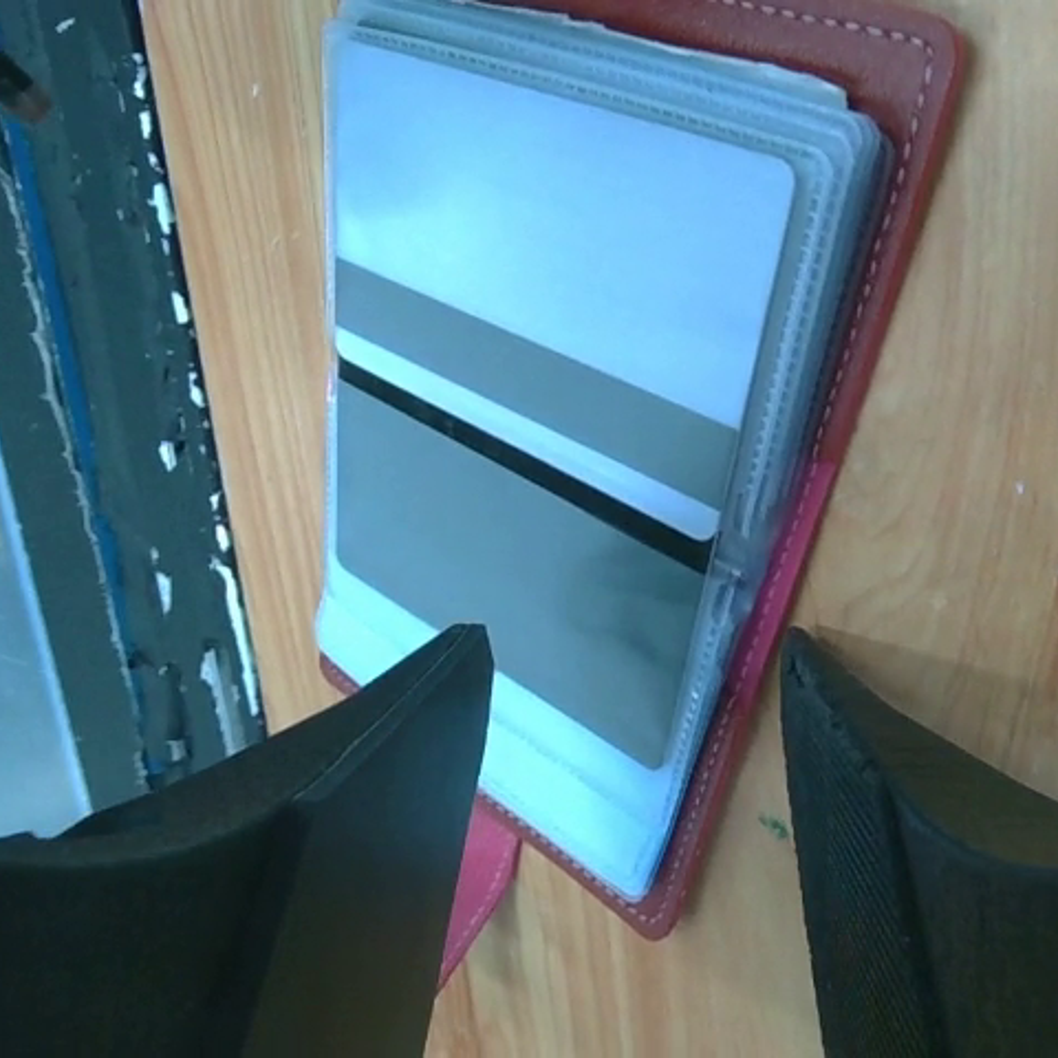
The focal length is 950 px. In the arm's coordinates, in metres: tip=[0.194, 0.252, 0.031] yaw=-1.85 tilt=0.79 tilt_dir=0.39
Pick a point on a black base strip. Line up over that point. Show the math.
Black base strip: pixel (642, 527)
Going straight down, the gripper lands at: (641, 639)
Gap right in the image ≈ 0.001 m
Gap up in the image ≈ 0.019 m
Image right, in the arm's axes = (cos(yaw), sin(yaw)) = (cos(-1.85), sin(-1.85)) = (-0.276, -0.961)
Image up, in the arm's axes = (-sin(yaw), cos(yaw)) = (0.961, -0.276)
Move = gap right · image right + gap up · image up = 0.001 · (-0.276, -0.961) + 0.019 · (0.961, -0.276) = (0.018, -0.006) m
Target = tip + move = (0.194, 0.252) + (0.018, -0.006) = (0.212, 0.246) m
Distance to move = √(0.018² + (-0.006)²) = 0.019 m
Already lined up (within 0.02 m)? 0.019 < 0.02, so yes
